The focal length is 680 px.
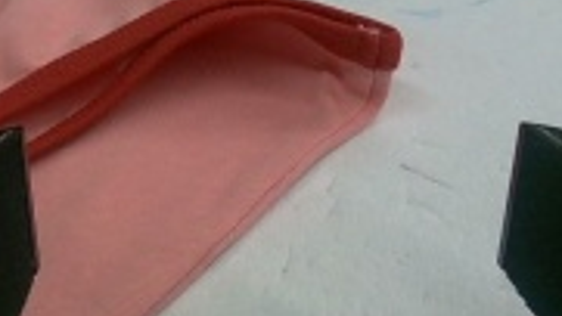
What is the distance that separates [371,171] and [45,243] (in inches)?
3.26

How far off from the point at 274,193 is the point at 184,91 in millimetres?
46

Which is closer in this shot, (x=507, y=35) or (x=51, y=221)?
(x=51, y=221)

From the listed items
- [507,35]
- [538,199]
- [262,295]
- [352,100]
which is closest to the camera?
[538,199]

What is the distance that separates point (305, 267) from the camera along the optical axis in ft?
0.503

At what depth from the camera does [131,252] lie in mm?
154

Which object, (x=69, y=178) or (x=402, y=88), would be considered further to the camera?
(x=402, y=88)

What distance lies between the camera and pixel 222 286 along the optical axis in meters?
0.150

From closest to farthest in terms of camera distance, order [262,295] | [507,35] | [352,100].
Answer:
[262,295] → [352,100] → [507,35]

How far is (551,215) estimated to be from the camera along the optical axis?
0.095 meters

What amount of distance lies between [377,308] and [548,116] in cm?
7.8

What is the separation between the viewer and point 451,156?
178 mm

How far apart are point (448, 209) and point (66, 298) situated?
0.299 ft

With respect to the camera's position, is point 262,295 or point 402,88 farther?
point 402,88

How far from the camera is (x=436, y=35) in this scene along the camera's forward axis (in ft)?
0.714

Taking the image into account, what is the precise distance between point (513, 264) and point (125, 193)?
96 millimetres

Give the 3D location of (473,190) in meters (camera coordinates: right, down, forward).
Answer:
(0.046, 0.008, 0.170)

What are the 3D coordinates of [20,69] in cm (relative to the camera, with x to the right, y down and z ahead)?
(-7.4, -2.5, 18.4)

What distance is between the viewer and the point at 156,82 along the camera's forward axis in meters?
0.196

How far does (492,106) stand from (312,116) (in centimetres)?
4.9

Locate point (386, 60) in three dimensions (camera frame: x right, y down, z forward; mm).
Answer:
(27, -26, 183)

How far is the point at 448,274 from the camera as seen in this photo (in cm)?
15.1

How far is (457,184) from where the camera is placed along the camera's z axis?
0.171m
